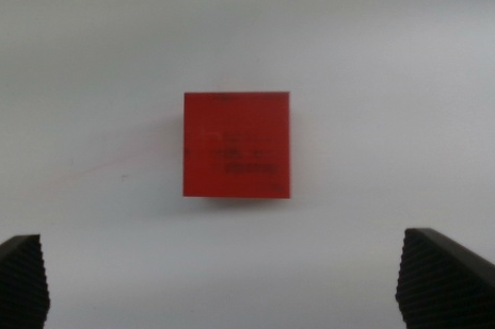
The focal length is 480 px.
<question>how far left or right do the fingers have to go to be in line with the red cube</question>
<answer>Right by 0.3 inches.</answer>
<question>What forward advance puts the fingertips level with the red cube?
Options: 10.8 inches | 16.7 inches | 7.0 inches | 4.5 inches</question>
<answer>4.5 inches</answer>
